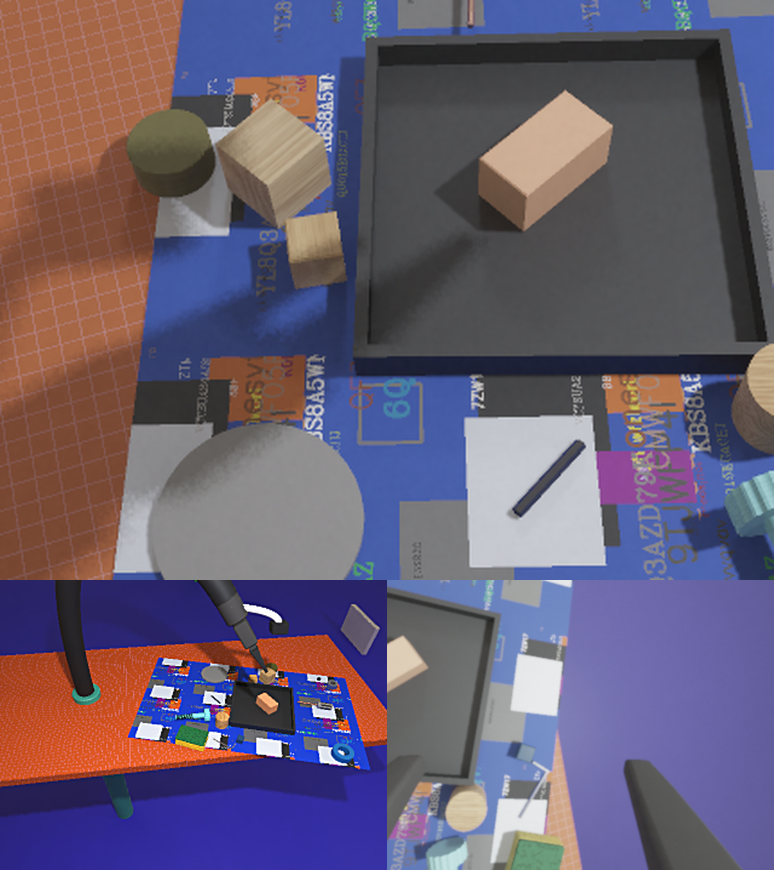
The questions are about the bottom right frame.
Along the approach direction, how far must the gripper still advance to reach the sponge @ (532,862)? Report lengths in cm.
Roughly 9.1 centimeters ahead of the tips.

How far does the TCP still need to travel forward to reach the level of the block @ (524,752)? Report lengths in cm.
Around 16.6 centimeters to go.

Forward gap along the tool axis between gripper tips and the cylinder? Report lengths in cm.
Around 10.8 centimeters to go.

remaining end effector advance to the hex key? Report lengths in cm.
Estimated 15.5 centimeters.

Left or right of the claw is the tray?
Pretty sure it's left.

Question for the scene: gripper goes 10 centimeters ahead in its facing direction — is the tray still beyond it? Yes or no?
yes

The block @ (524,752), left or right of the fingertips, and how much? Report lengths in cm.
Looks like 2.9 centimeters to the left.

